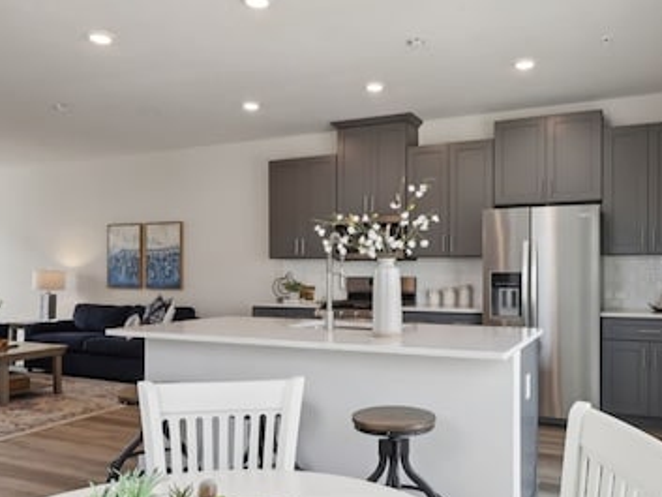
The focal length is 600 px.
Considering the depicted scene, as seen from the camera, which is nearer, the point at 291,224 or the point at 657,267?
the point at 657,267

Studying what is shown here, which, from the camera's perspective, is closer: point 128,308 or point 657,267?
point 657,267

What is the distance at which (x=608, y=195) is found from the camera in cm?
474

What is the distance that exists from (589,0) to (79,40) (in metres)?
3.08

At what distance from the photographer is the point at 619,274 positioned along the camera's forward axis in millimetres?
4979

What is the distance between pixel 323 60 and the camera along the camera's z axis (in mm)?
4253

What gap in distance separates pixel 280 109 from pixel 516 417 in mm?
3802

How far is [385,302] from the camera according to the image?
3.07 m

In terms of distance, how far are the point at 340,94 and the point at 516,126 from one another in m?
1.53

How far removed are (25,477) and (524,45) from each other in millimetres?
4081

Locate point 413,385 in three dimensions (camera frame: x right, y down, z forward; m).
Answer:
(0.40, 0.66, 2.83)

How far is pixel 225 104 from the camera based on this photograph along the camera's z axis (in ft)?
17.8

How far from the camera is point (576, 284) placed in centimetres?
453

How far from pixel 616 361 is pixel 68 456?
4.00 meters

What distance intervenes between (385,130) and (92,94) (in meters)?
2.54

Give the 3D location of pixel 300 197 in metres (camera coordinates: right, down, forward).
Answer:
(-0.29, -0.50, 6.14)

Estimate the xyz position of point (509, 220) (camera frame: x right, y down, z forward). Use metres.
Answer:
(1.48, -0.23, 4.85)

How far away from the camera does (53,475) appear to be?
3.66 meters

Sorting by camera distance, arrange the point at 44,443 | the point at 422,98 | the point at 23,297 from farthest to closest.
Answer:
the point at 23,297 → the point at 422,98 → the point at 44,443

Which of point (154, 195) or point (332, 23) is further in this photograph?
point (154, 195)

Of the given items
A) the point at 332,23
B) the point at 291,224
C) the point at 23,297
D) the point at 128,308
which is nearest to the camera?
the point at 332,23

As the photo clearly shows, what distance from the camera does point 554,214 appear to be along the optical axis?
466cm

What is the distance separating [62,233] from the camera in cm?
835
